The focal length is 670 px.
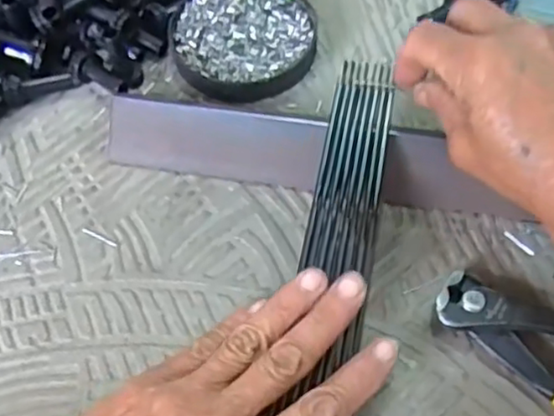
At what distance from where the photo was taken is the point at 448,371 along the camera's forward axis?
0.292m

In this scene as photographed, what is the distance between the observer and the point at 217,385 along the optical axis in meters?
0.265

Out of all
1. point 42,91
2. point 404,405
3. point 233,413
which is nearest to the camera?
point 233,413

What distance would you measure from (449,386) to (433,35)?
0.150 metres

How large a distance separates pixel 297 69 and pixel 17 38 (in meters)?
0.163

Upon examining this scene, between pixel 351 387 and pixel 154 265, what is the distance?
11.6 cm

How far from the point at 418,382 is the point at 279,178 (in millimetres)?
127

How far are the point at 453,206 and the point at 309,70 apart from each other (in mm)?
118

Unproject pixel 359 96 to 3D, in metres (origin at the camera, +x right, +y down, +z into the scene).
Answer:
(0.041, -0.055, 0.336)

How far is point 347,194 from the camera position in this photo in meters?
0.318

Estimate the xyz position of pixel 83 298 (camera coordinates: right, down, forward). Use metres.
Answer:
(-0.092, 0.043, 0.317)

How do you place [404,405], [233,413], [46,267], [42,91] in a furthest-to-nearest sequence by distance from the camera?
[42,91]
[46,267]
[404,405]
[233,413]

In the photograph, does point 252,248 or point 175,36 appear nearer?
point 252,248

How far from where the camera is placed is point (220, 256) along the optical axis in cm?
32.7

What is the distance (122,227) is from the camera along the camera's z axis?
33.8cm

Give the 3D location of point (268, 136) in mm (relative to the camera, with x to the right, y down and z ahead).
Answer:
(-4, -37, 352)

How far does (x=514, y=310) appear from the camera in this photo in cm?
29.4

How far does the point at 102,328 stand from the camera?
0.308 m

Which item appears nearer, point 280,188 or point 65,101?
point 280,188

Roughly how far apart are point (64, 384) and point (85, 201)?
0.097 metres

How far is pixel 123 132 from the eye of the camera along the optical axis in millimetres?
353

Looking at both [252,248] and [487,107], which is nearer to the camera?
[487,107]

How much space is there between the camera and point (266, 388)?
26.3 centimetres
